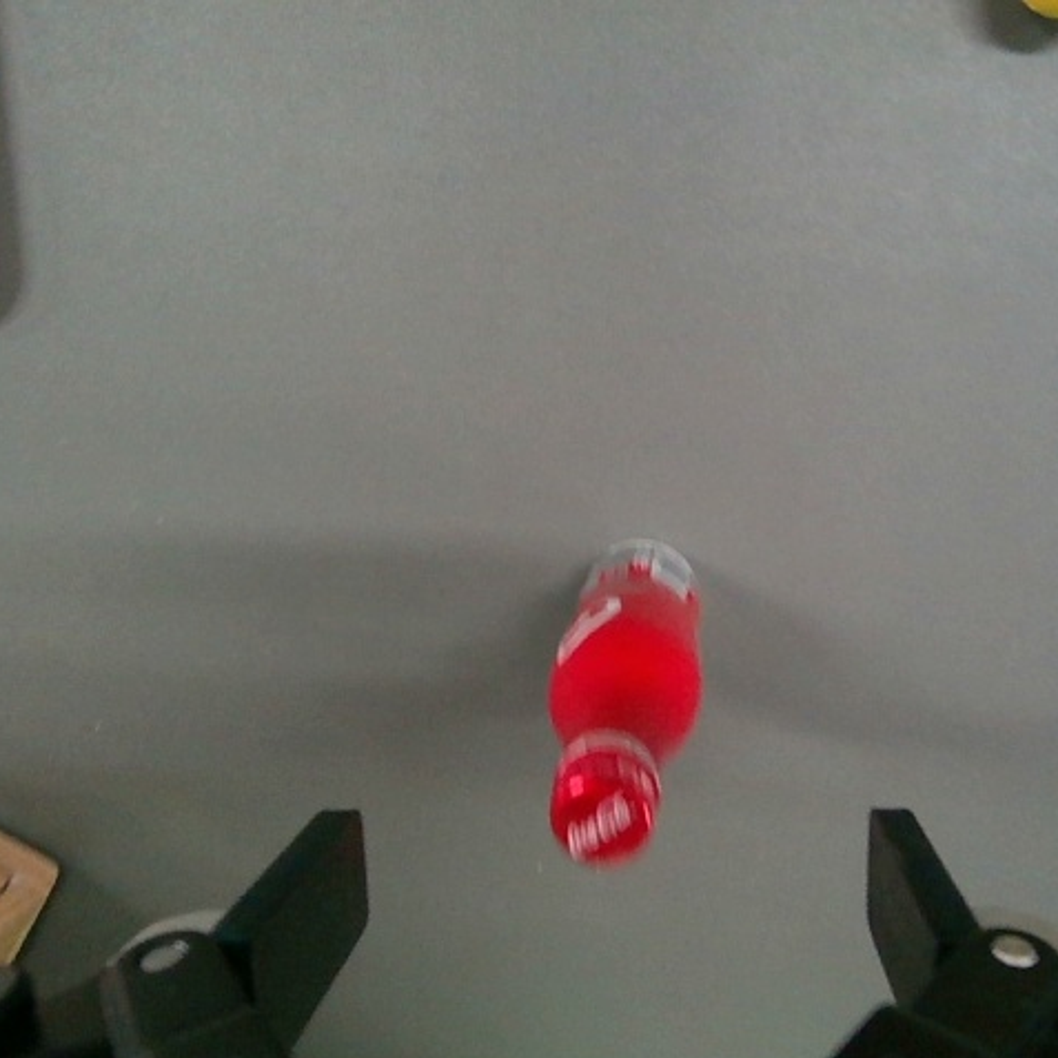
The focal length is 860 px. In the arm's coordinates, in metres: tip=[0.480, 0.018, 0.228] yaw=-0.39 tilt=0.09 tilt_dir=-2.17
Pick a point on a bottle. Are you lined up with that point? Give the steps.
Bottle: pixel (622, 693)
Spot straight below the gripper: (639, 612)
Error right in the picture ≈ -0.003 m
Error up in the picture ≈ -0.010 m
Picture right, in the arm's axes = (cos(yaw), sin(yaw)) = (cos(-0.39), sin(-0.39)) = (0.925, -0.380)
Picture up, in the arm's axes = (-sin(yaw), cos(yaw)) = (0.380, 0.925)
Move = error right * picture right + error up * picture up = -0.003 * (0.925, -0.380) + (-0.010) * (0.380, 0.925) = (-0.007, -0.008) m
Target = tip + move = (0.480, 0.018) + (-0.007, -0.008) = (0.473, 0.010) m
Distance to move = sqrt((-0.007)^2 + (-0.008)^2) = 0.011 m
Lined up (within 0.02 m)? 0.011 < 0.02, so yes
